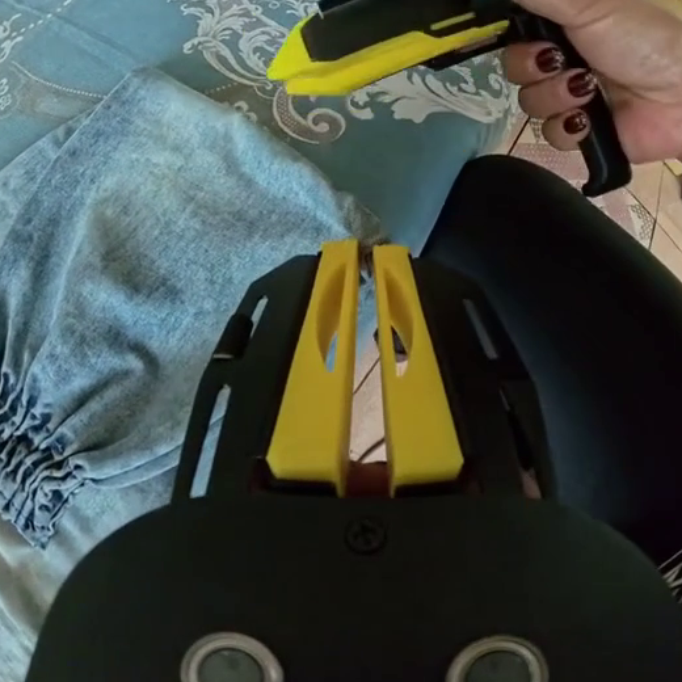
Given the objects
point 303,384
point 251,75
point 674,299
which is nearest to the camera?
point 303,384

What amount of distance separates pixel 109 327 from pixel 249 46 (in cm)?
25.9

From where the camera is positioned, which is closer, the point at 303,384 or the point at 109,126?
the point at 303,384

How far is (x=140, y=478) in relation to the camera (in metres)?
0.214

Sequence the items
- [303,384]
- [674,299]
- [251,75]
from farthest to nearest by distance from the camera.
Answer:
[251,75] → [674,299] → [303,384]

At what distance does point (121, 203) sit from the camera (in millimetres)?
211

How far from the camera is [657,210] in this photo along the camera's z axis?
3.431ft

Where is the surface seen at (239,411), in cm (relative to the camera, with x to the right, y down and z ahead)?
(-2.1, 1.5, 7.7)

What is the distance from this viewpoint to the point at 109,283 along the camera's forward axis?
0.682 feet

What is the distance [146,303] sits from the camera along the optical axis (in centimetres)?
21.3

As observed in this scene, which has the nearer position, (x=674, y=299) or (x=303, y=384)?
(x=303, y=384)

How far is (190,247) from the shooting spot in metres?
0.217

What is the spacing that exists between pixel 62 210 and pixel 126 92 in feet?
0.326

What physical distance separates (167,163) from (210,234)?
2.47 inches

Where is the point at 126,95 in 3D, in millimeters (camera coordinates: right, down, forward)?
(-165, -171, 206)

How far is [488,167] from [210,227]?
217 mm

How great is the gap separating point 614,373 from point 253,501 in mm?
227

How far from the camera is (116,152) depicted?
21.1 cm

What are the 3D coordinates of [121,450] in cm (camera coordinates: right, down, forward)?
(-13.9, 7.5, 21.3)

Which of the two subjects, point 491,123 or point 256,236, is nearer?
point 256,236

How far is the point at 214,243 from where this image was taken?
0.718ft

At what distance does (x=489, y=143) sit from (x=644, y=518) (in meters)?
0.320

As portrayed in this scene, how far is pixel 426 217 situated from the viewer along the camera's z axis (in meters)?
0.266
